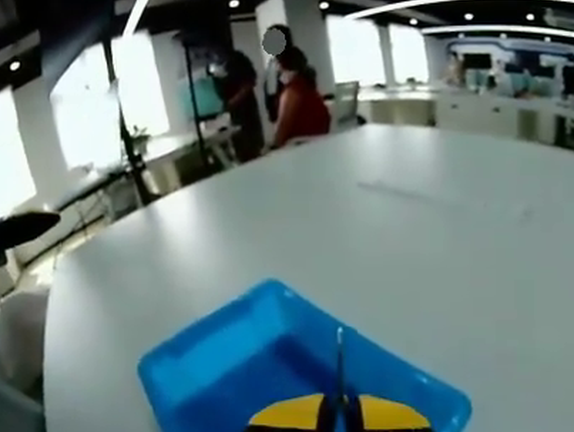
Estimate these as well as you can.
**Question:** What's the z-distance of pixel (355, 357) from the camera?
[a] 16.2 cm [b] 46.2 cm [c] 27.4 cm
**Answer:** [a]

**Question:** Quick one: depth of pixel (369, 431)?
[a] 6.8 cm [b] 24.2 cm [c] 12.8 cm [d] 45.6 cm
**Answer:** [a]

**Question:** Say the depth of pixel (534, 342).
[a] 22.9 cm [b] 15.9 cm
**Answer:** [b]

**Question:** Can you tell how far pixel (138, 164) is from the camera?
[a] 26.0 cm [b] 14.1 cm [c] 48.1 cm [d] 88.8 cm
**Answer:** [d]

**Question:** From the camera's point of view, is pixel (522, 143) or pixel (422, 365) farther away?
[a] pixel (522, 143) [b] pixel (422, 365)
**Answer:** [a]

